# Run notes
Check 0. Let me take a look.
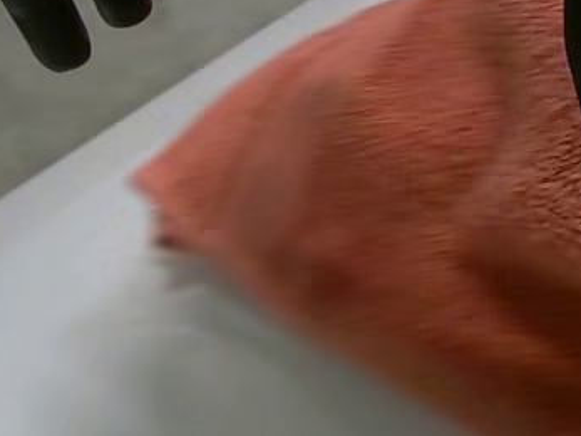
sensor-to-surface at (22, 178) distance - 566 mm
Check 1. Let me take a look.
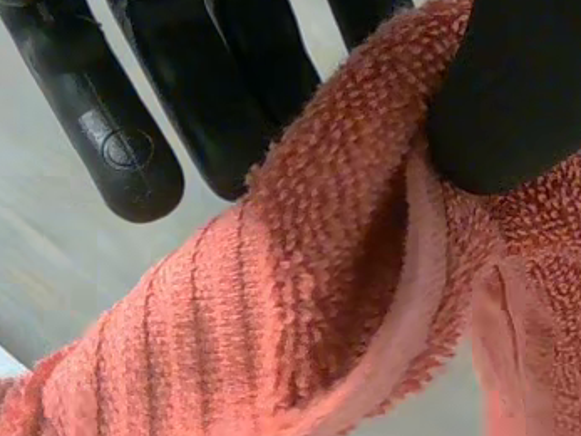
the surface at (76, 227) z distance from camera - 623 mm
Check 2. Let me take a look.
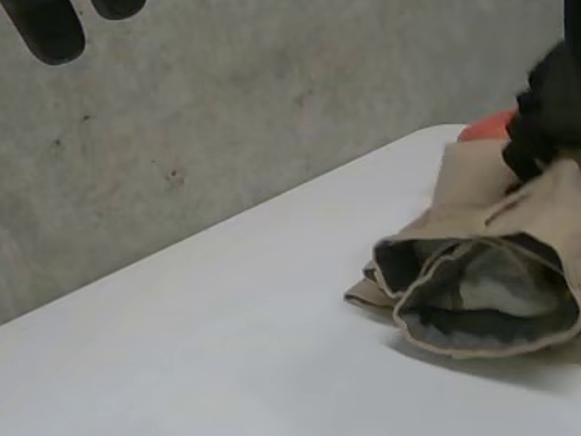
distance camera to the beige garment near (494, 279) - 430 mm
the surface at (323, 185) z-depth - 844 mm
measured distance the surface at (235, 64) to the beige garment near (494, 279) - 464 mm
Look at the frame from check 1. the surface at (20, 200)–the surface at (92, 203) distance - 72 mm
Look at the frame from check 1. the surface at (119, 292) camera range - 621 mm
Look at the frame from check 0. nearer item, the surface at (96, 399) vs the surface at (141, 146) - The surface at (96, 399)
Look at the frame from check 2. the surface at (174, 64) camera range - 738 mm
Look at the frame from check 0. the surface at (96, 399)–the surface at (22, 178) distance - 414 mm
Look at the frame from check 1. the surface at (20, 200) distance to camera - 630 mm
